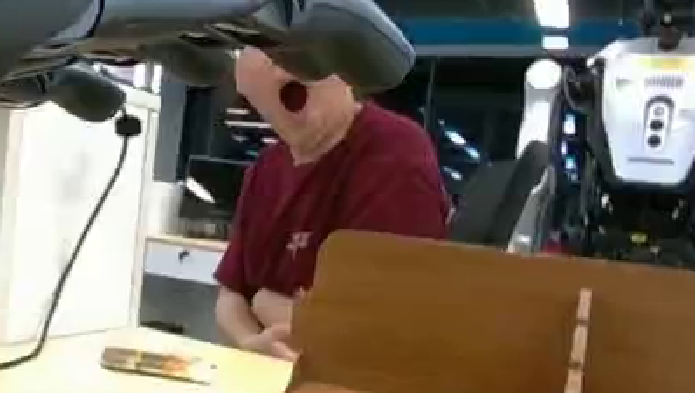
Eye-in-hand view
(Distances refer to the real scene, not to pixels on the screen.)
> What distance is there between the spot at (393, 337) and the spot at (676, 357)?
Best guess: 0.091m.
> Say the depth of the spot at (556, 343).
The depth is 0.266m.
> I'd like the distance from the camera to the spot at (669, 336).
I'd say 0.258m.
